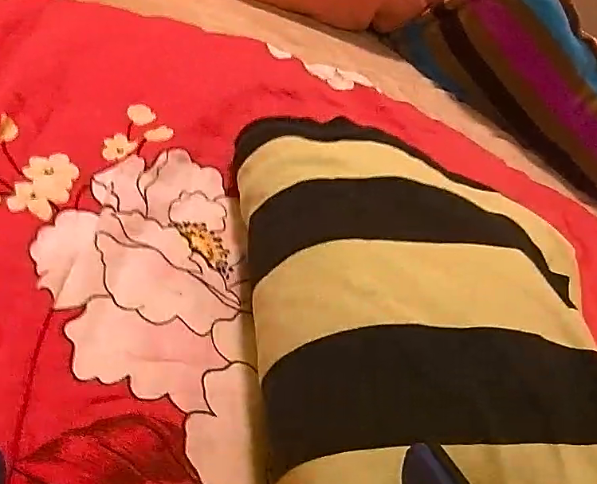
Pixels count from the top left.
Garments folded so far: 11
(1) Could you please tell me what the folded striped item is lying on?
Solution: The red floral bedspread
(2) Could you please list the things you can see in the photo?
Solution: I can see a red floral bedspread, a folded cloth item with black and yellow stripes, a multicoloured striped fabric item, and part of a dark gripper.
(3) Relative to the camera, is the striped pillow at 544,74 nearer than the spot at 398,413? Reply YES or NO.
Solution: NO
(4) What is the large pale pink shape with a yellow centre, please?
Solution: A printed flower
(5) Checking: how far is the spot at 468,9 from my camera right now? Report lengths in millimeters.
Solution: 680 mm
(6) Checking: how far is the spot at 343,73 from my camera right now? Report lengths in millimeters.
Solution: 461 mm
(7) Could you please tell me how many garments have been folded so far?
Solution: So far, 11 garments have been folded.
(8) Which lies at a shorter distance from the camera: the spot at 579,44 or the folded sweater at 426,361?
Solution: The folded sweater at 426,361
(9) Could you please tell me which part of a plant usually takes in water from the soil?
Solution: The roots usually take in water from the soil.
